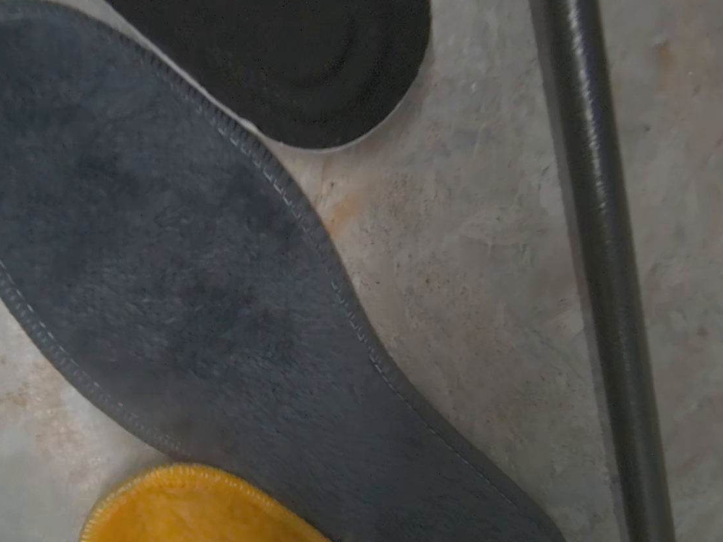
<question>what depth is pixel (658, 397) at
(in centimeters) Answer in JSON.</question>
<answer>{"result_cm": 19.5}</answer>
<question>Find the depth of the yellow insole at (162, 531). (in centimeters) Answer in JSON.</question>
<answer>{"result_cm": 12.1}</answer>
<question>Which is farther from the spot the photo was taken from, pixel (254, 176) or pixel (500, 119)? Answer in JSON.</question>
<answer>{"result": "pixel (500, 119)"}</answer>
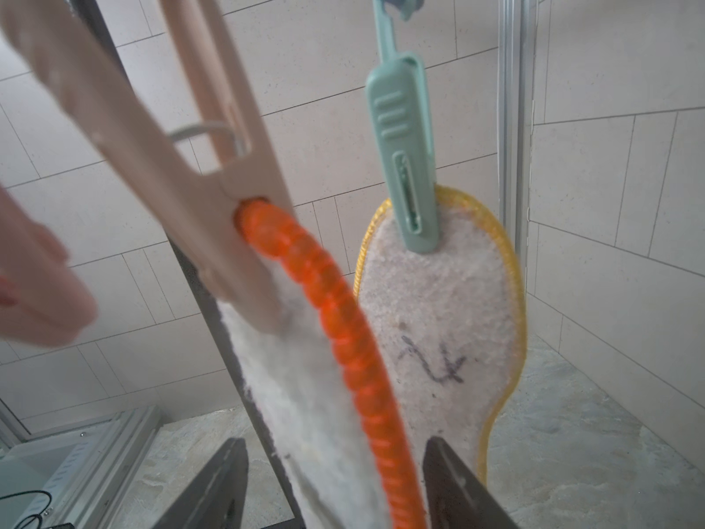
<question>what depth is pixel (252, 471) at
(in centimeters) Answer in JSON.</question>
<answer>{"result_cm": 41.8}</answer>
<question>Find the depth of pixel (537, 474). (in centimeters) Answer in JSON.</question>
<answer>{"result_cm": 34.8}</answer>
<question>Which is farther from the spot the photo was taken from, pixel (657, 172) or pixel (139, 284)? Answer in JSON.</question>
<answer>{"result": "pixel (139, 284)"}</answer>
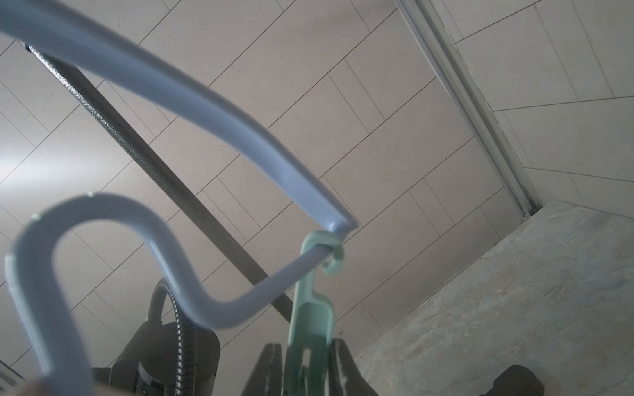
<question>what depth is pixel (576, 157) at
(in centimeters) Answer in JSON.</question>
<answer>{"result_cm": 42.7}</answer>
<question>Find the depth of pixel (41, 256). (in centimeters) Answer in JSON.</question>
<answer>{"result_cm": 6.0}</answer>
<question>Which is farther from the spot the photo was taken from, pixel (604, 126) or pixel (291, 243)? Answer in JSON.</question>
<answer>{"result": "pixel (291, 243)"}</answer>
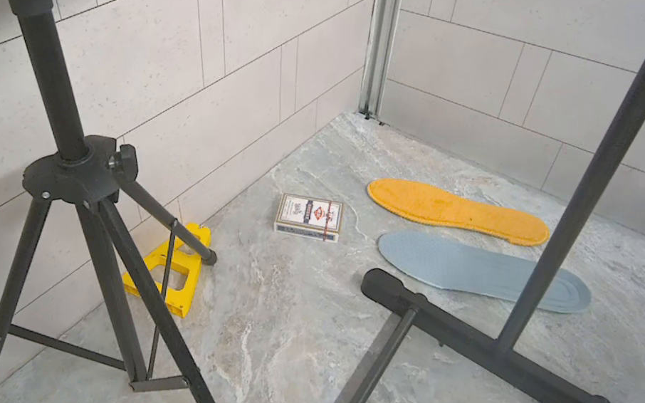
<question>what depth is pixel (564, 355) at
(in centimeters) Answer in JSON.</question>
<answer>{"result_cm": 58.4}</answer>
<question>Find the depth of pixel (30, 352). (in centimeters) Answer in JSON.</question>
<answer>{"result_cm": 48.1}</answer>
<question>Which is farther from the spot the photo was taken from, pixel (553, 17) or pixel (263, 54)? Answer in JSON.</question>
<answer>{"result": "pixel (553, 17)"}</answer>
